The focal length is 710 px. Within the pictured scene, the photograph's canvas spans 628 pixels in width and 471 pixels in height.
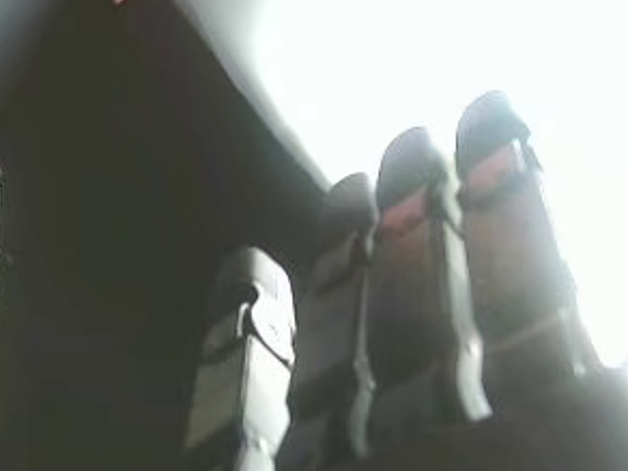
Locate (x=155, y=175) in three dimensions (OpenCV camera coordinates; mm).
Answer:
(-184, -68, 846)

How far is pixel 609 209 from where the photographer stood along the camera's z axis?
23.75 inches

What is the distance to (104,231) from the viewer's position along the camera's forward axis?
837 mm

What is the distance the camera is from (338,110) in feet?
2.30

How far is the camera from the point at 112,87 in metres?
0.85

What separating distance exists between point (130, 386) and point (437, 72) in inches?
18.99

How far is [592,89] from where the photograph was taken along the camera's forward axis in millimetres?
569

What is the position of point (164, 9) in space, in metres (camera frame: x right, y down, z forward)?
(-0.149, -0.219, 0.757)

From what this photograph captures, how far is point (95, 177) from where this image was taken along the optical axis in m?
0.84

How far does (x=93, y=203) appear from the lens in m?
0.84

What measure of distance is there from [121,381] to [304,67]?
1.335 ft

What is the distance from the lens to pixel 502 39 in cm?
58.7

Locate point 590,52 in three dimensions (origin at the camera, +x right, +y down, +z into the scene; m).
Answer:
(0.201, -0.130, 0.558)

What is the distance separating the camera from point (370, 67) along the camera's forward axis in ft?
2.16
